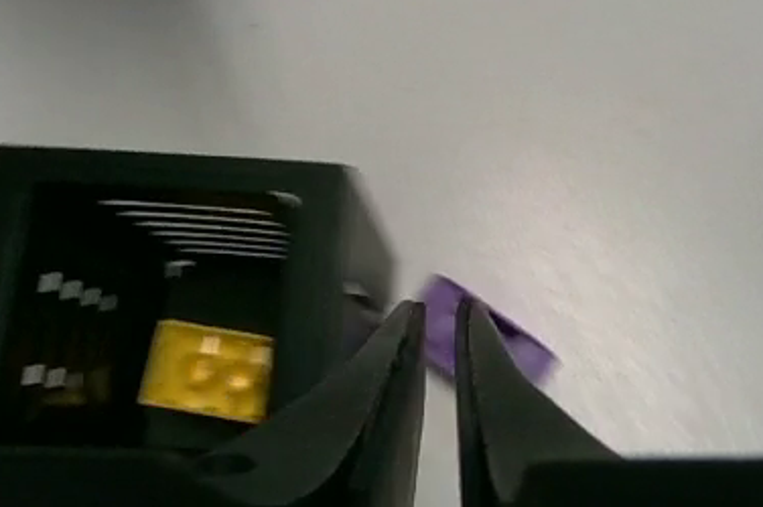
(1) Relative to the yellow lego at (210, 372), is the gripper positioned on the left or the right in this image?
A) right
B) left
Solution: A
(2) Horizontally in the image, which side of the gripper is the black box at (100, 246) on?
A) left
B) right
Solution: A
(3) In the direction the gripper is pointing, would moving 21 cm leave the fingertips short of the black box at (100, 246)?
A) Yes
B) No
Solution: B
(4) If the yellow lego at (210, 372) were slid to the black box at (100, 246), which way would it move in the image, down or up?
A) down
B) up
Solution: B
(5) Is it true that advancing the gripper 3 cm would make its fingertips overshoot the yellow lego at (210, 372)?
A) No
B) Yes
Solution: A
